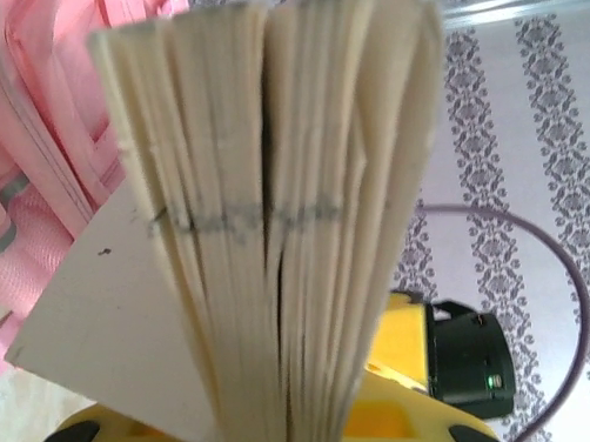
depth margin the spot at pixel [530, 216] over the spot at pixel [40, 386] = 419mm
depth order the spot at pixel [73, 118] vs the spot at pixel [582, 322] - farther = the spot at pixel [582, 322]
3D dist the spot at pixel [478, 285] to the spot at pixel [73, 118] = 694mm
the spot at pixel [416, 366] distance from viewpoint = 196mm
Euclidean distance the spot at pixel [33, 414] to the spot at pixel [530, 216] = 745mm
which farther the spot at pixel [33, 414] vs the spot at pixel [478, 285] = the spot at pixel [478, 285]
